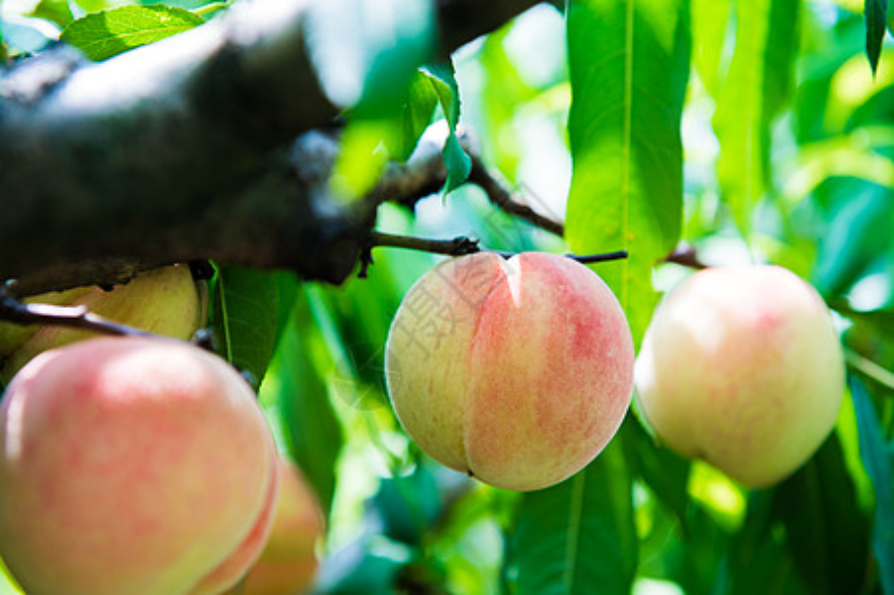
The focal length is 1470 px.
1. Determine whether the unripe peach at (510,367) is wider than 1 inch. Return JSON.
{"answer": true}
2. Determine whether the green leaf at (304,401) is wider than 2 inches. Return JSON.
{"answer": false}
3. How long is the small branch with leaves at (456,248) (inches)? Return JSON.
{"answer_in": 2.9}
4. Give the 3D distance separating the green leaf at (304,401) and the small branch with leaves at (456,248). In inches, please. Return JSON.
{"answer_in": 7.6}
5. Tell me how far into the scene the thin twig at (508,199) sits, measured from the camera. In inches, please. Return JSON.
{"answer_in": 19.4}
